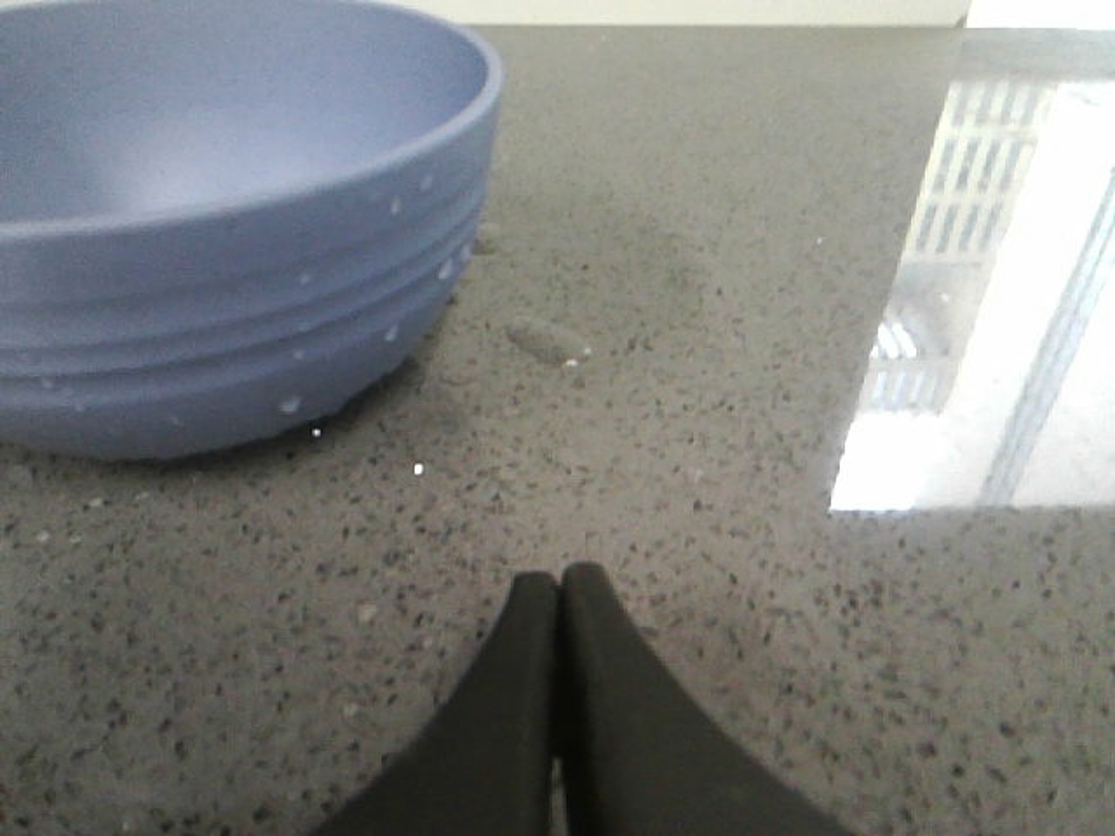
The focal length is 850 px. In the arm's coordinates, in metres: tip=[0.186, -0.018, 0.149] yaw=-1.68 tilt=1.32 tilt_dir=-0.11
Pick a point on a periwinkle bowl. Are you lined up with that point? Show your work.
Periwinkle bowl: pixel (211, 229)
Spot straight below the gripper: (571, 766)
Error right in the image ≈ -0.048 m
Error up in the image ≈ 0.035 m
Image right, in the arm's axes = (cos(yaw), sin(yaw)) = (cos(-1.68), sin(-1.68)) = (-0.109, -0.994)
Image up, in the arm's axes = (-sin(yaw), cos(yaw)) = (0.994, -0.109)
Move = error right × image right + error up × image up = -0.048 × (-0.109, -0.994) + 0.035 × (0.994, -0.109) = (0.040, 0.044) m
Goal = tip + move = (0.186, -0.018) + (0.040, 0.044) = (0.226, 0.026) m
Length of the move = √(0.040² + 0.044²) = 0.059 m
Lined up (within 0.02 m)? 0.059 ≥ 0.02, so no
